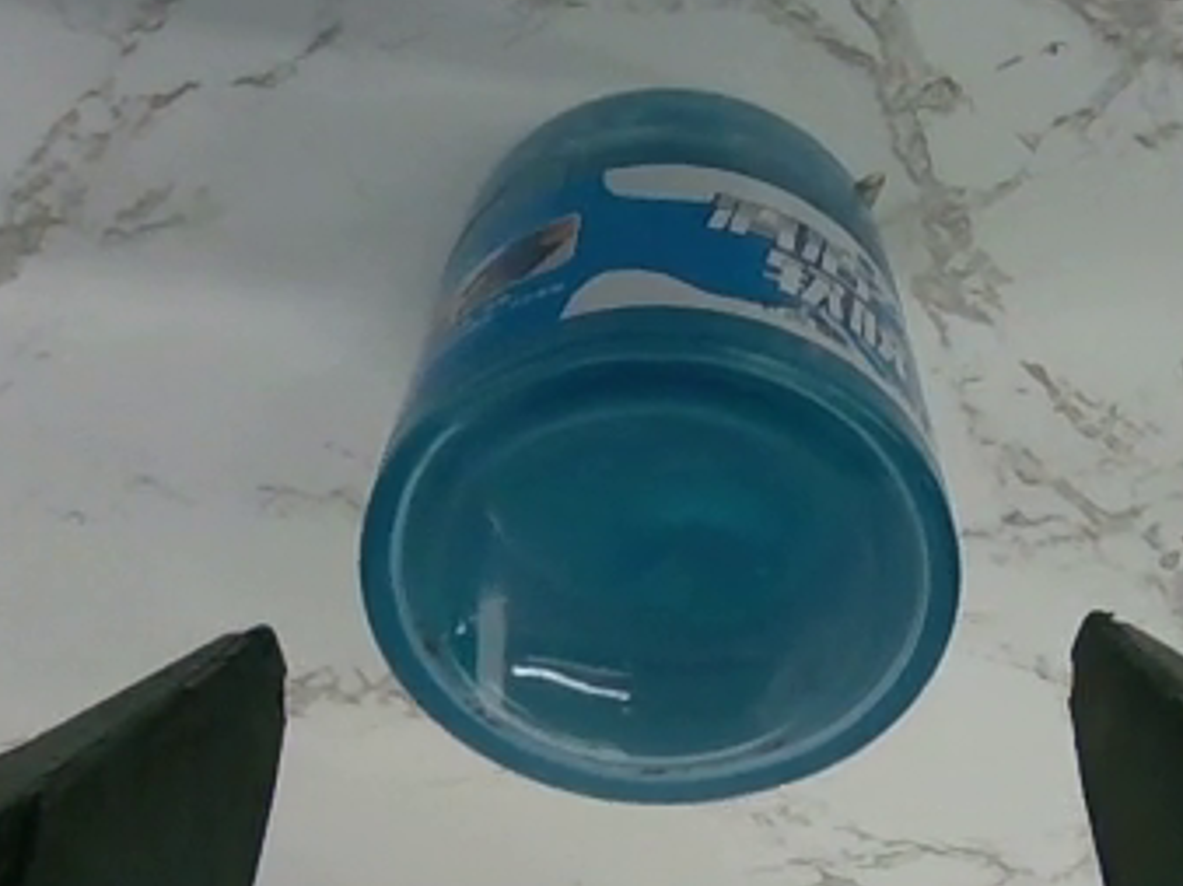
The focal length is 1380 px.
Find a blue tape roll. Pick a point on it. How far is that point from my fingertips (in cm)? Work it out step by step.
Where the fingertips would meet: pixel (673, 653), depth ≈ 14.9 cm
Blue tape roll: pixel (663, 495), depth ≈ 13.9 cm
Forward = object depth - fingertip depth = 13.9 - 14.9 = -1.0 cm
Right of the fingertips ≈ -0.1 cm
Down from the fingertips ≈ -1.7 cm
Distance = sqrt(forward^2 + right^2 + down^2) = sqrt((-1.0)^2 + (-0.1)^2 + (-1.7)^2) = 2.0 cm
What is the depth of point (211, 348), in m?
0.211
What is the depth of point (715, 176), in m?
0.160
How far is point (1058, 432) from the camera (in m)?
0.217
